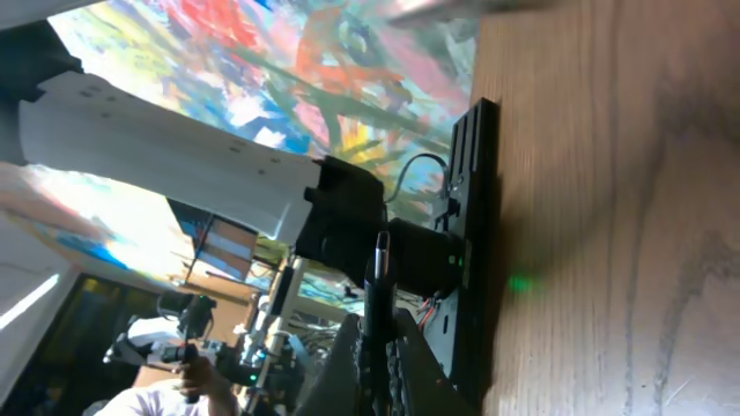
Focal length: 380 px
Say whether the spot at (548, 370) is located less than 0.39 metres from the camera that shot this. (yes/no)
Yes

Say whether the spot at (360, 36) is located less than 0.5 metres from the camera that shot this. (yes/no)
No

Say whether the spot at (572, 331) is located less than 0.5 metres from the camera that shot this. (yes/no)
Yes

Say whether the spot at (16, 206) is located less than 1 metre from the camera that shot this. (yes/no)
No

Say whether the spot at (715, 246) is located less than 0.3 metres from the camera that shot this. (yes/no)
Yes

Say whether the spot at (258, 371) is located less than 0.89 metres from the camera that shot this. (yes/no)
No

